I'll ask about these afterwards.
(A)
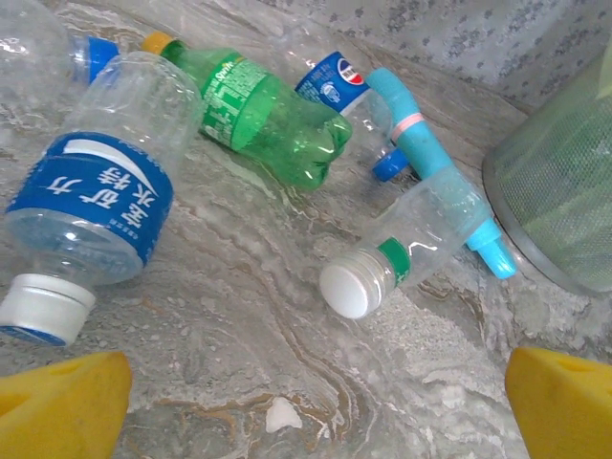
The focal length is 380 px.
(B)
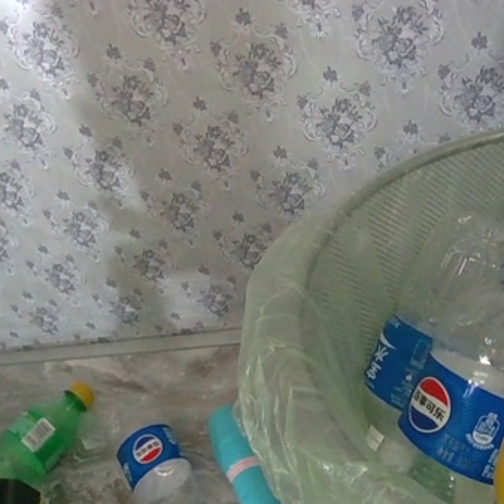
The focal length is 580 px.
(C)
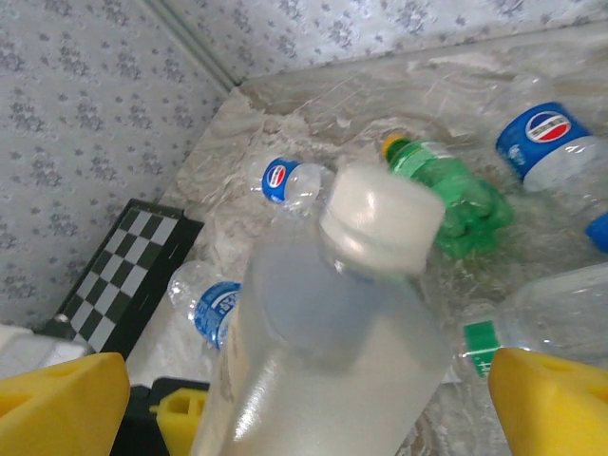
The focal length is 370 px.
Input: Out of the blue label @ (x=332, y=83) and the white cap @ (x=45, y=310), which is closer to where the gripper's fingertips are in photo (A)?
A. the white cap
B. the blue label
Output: A.
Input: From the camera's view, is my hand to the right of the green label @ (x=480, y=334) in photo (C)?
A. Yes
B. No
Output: B.
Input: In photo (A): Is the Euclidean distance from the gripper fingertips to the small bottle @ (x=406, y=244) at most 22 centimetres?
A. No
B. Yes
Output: B.
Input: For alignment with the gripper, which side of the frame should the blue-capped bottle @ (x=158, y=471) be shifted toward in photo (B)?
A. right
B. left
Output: A.
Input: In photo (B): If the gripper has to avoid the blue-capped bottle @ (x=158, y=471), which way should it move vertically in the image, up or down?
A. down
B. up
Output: B.
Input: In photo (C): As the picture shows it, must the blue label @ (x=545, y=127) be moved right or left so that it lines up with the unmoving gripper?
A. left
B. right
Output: A.
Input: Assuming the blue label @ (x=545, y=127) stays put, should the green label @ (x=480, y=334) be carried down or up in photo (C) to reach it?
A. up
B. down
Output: A.
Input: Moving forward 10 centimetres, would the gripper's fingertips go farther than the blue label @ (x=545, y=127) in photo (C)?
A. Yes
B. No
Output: B.
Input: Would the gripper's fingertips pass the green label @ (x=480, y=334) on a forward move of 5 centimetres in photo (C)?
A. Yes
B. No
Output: B.
